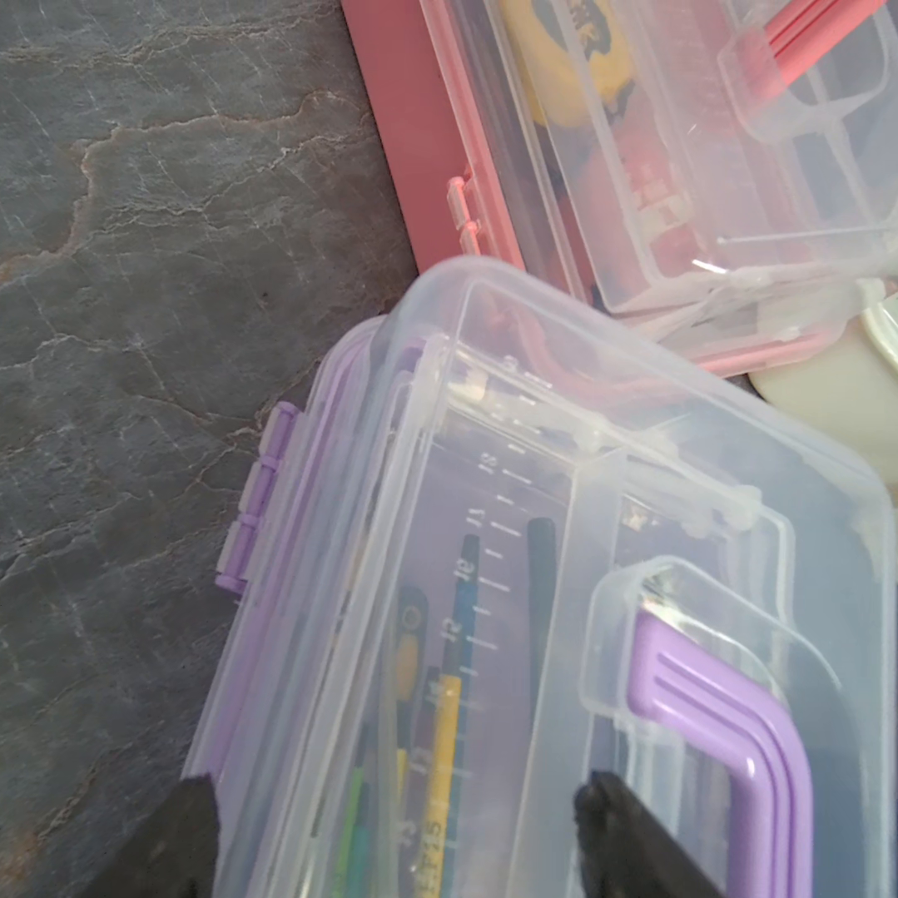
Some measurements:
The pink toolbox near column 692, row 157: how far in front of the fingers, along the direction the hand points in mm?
Around 134 mm to go.
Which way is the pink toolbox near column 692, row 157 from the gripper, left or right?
Easy: right.
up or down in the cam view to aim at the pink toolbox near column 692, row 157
Up, as the camera sees it.
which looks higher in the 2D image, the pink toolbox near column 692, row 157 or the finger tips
The pink toolbox near column 692, row 157 is higher in the 2D image.
